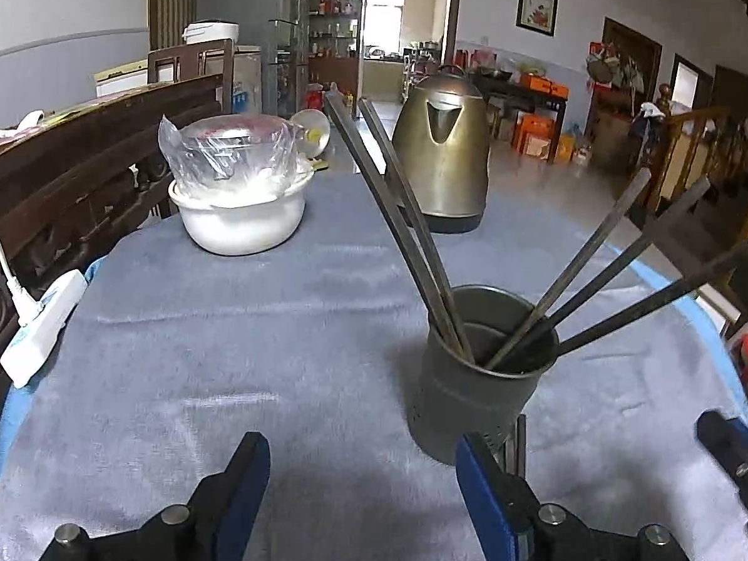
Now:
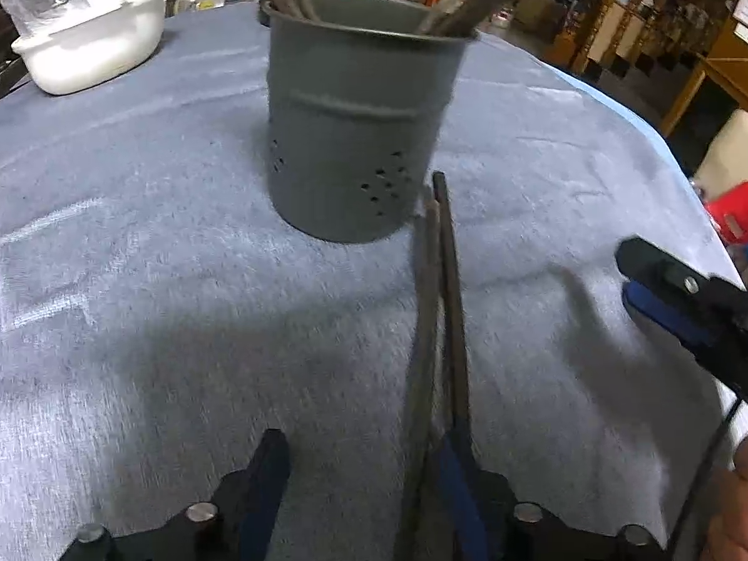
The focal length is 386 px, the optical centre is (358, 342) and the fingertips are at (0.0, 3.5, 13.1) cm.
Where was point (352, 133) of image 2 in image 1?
[473, 414]
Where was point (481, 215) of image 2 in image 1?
[547, 440]
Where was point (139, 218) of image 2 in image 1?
[312, 424]
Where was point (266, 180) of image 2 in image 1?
[405, 410]
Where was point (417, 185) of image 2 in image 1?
[507, 428]
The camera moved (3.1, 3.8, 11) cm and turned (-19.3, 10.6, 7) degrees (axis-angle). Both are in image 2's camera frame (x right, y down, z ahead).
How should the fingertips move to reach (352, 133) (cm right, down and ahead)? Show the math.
Match in image 1: (473, 414)
Lens distortion: too large to triangulate
Depth ≈ 13.7 cm
Right of the camera ≈ -0.2 cm
Down from the camera ≈ -8.3 cm
Offset = (right, down, depth) - fingertips = (-0.2, -8.3, 13.7) - (0.0, 3.5, 13.1) = (-0.2, -11.8, 0.6) cm
Between the fingers? no
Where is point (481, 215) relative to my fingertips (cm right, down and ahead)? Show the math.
Match in image 1: (547, 440)
Lens distortion: too large to triangulate
Depth ≈ 21.4 cm
Right of the camera ≈ 7.3 cm
Down from the camera ≈ -7.7 cm
Offset = (right, down, depth) - fingertips = (7.3, -7.7, 21.4) - (0.0, 3.5, 13.1) = (7.3, -11.2, 8.3) cm
Between the fingers? no
